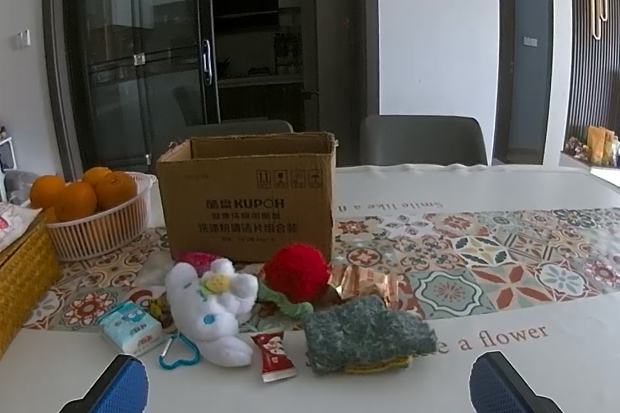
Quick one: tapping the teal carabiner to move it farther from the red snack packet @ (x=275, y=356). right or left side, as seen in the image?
Right.
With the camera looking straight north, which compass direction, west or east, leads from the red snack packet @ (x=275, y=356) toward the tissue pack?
West.
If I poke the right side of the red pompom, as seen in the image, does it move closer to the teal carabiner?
Yes.
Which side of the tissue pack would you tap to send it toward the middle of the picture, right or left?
Left.
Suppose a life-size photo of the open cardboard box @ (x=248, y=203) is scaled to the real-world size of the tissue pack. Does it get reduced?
Yes.
